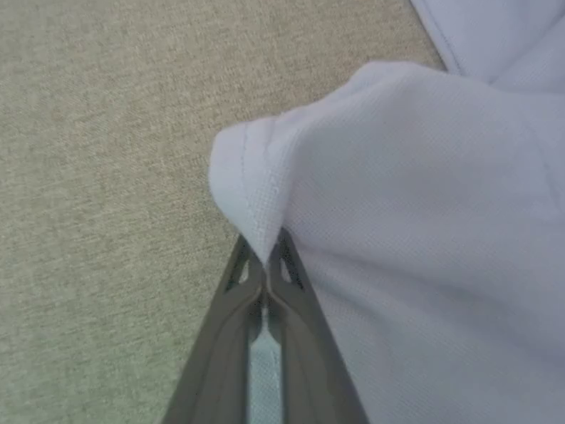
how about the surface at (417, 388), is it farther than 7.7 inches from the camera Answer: no
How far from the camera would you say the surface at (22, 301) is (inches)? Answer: 4.5 inches
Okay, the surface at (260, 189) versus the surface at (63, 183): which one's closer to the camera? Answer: the surface at (260, 189)
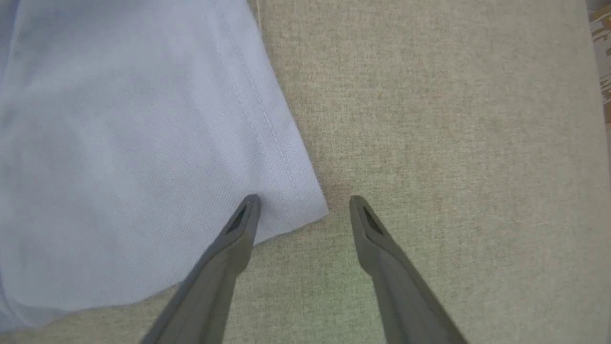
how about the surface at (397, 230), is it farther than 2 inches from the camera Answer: yes
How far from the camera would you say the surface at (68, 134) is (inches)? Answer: 3.7 inches
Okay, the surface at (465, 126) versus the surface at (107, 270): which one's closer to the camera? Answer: the surface at (107, 270)
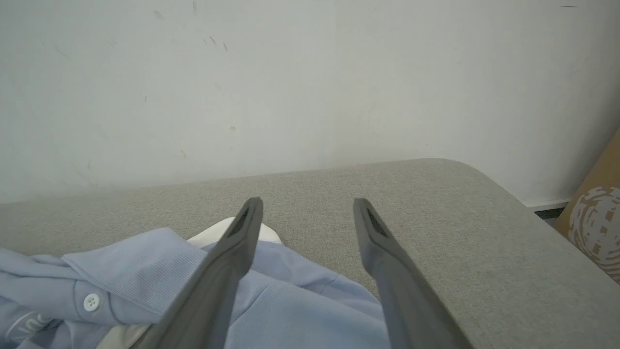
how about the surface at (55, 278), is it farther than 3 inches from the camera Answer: yes
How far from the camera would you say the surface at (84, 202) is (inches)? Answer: 15.4 inches
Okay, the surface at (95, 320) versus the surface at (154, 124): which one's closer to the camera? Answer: the surface at (95, 320)
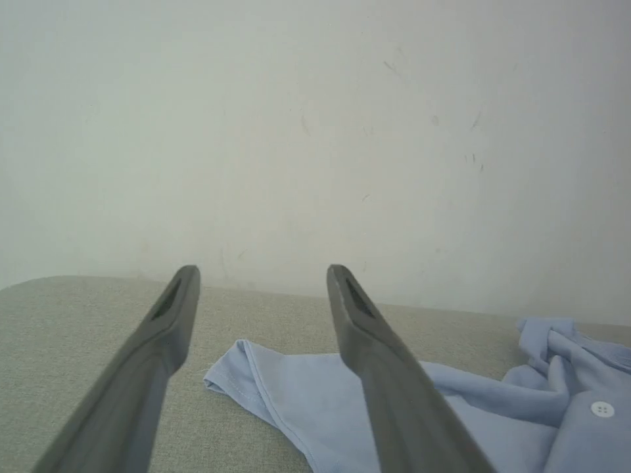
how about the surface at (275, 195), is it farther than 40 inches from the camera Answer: no
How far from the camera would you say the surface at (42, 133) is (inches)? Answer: 18.5 inches
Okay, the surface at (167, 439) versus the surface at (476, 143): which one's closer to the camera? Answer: the surface at (167, 439)
